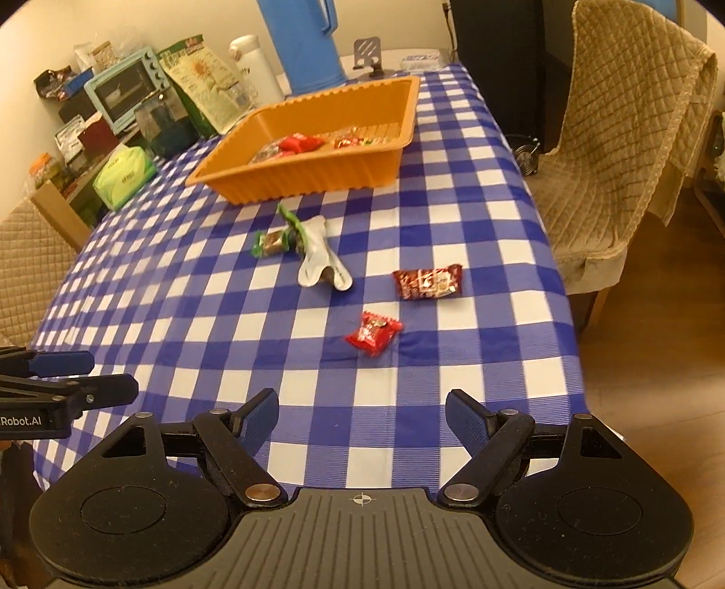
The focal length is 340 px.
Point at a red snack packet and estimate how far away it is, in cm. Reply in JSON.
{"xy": [376, 330], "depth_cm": 22.8}
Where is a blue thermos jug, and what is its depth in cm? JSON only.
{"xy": [300, 29], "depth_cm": 49.4}
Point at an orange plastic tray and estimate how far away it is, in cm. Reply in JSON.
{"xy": [381, 109], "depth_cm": 41.4}
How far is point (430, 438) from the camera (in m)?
0.193
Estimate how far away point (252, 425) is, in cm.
9.9
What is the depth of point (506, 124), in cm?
96.0
